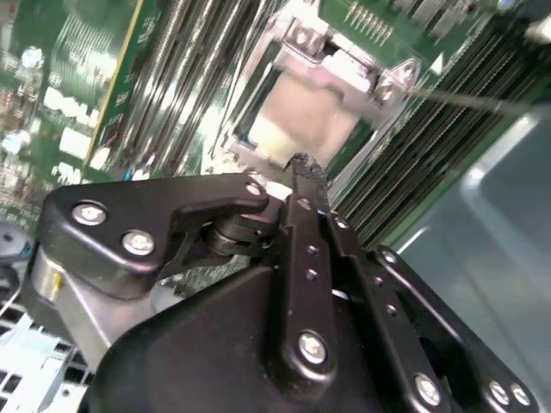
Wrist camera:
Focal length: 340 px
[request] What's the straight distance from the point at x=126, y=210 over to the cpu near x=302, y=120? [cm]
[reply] The actual distance between the point at x=126, y=210 and the cpu near x=302, y=120 is close to 10.5 cm.
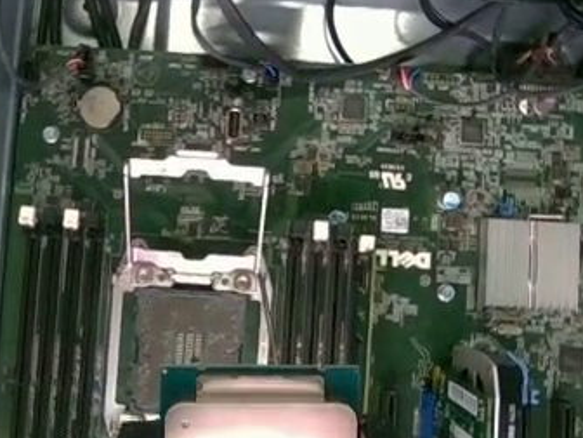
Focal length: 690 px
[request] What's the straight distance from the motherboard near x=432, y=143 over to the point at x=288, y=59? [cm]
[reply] The actual distance between the motherboard near x=432, y=143 and the point at x=288, y=59 is close to 8.1 cm.
